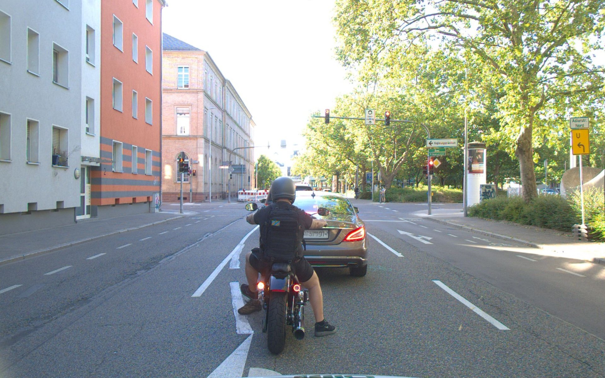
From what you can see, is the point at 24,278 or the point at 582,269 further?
the point at 582,269

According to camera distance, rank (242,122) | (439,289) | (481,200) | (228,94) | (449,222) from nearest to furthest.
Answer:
(439,289) → (449,222) → (481,200) → (228,94) → (242,122)

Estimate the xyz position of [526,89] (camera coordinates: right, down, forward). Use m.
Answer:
(8.17, -3.44, 19.00)

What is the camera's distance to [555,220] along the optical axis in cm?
1728

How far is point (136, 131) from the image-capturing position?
2648 cm

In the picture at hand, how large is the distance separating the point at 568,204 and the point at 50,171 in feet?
57.0

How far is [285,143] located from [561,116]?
33.3 metres

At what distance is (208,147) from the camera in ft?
167

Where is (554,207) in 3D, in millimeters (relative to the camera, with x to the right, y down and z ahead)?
(8625, 709, 17736)

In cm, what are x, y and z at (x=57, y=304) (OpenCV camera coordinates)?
(-342, 154, 696)

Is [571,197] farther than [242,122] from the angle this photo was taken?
No

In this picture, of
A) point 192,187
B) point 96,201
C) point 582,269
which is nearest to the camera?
point 582,269

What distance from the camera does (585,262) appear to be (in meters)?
11.2

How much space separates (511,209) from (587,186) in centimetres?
388

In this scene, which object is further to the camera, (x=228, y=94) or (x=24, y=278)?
(x=228, y=94)

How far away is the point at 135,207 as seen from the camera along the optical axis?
88.4 feet

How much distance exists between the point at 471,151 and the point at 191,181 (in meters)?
26.7

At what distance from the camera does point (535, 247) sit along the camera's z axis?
14066 millimetres

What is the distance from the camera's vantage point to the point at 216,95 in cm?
5658

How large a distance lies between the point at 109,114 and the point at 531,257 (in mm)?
18354

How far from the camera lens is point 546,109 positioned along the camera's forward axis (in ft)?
83.0

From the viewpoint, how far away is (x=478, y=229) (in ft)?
64.3

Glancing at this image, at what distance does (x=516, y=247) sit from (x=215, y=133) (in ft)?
146
